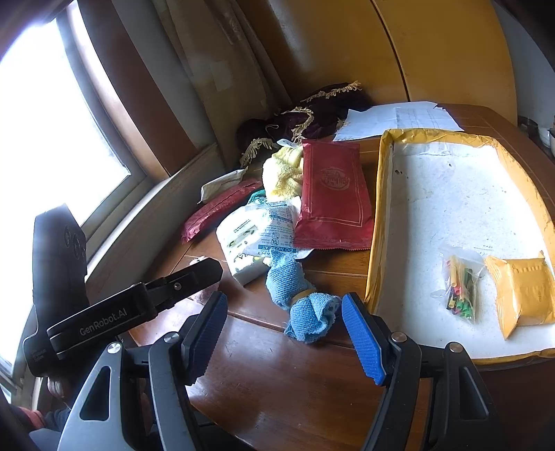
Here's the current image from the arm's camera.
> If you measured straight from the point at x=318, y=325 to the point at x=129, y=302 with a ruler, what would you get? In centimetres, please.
About 12.4 cm
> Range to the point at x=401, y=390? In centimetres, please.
About 4.5 cm
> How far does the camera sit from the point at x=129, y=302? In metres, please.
About 0.085 m
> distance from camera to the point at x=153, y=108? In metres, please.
About 0.349 m
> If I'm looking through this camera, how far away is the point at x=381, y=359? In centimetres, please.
About 6.4 cm
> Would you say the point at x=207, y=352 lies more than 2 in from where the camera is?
Yes
